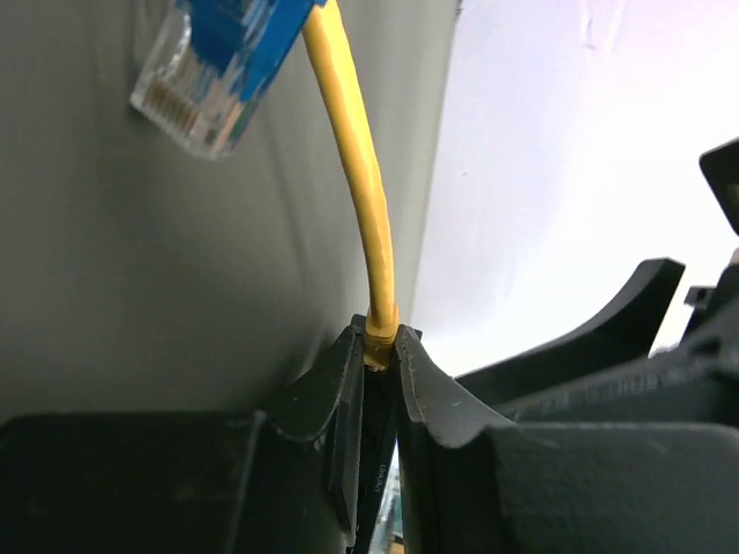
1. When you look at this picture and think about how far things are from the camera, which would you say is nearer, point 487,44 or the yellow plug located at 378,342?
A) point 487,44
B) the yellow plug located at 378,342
B
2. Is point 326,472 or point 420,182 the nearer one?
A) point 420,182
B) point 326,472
B
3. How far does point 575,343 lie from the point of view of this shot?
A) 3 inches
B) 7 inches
B
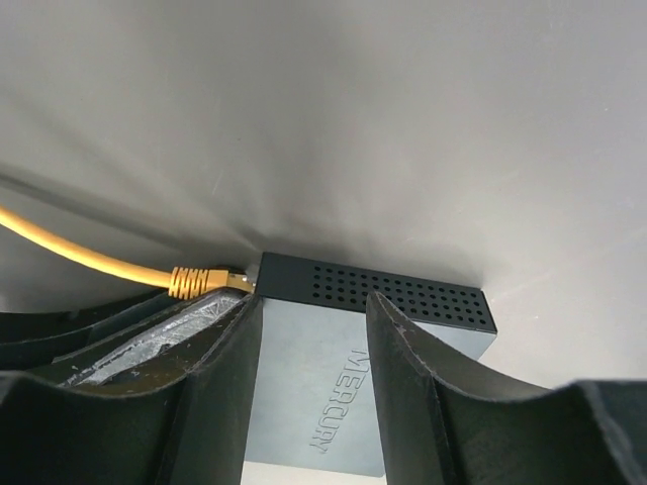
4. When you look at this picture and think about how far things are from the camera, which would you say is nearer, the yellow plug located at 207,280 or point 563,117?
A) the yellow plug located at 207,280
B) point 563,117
B
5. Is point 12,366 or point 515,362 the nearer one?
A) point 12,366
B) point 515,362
A
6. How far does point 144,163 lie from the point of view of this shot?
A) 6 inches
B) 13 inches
A
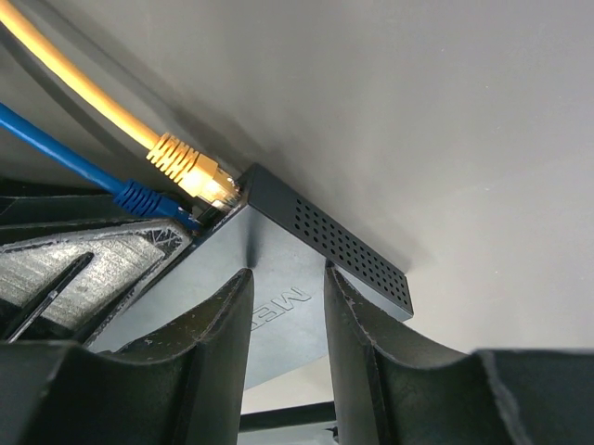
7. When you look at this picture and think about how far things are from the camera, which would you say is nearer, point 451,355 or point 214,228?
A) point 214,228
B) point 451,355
B
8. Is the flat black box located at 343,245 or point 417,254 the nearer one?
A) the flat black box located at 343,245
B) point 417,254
A
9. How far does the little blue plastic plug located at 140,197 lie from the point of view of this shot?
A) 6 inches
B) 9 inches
A
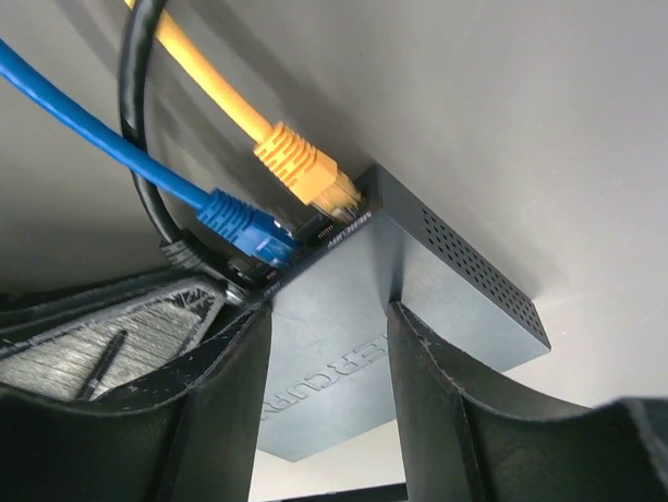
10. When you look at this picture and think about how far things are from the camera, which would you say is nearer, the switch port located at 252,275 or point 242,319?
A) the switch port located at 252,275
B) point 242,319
B
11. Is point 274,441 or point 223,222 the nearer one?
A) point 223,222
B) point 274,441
A
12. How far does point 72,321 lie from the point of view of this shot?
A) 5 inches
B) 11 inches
A
